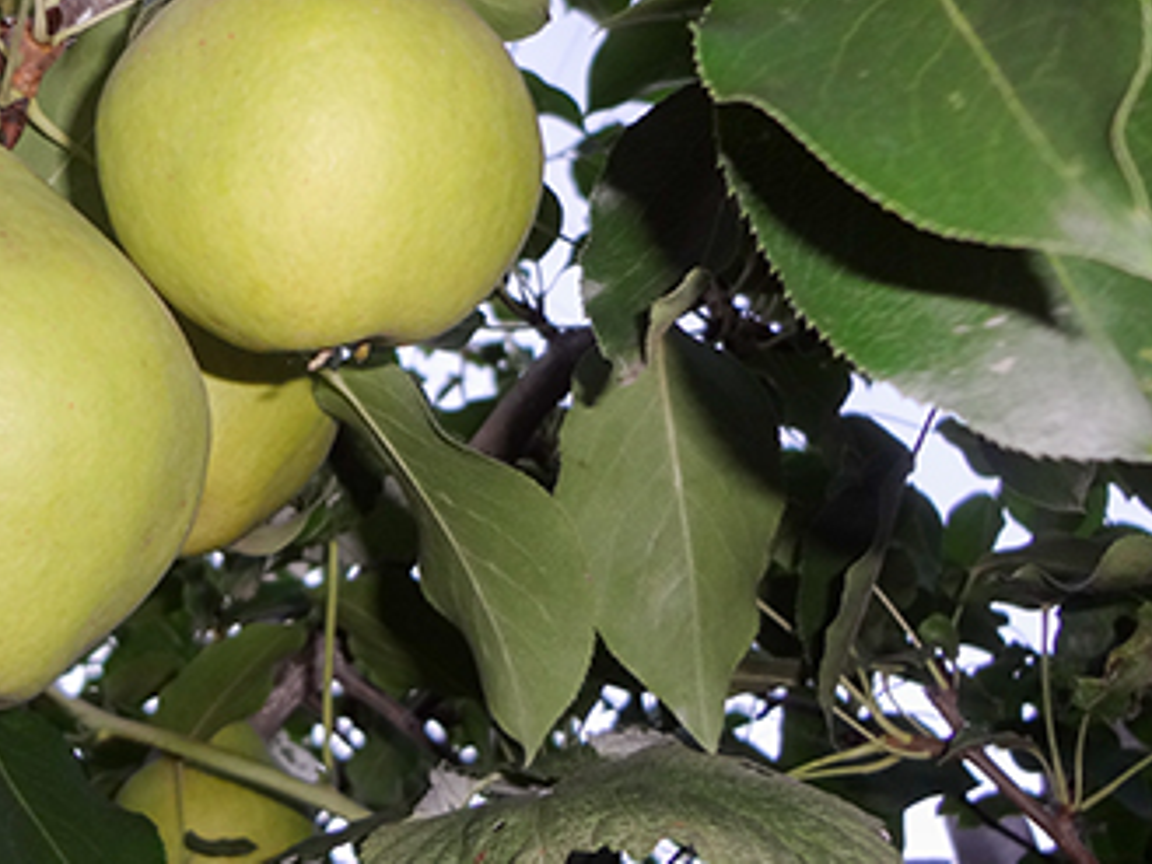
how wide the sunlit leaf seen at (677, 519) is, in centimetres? Approximately 4.0 centimetres.
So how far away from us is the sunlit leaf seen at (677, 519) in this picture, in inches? Approximately 18.3 inches.
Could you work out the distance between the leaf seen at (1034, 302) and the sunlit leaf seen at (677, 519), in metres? Approximately 0.168 metres.
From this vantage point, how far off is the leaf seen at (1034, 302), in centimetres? Approximately 30.6 centimetres.
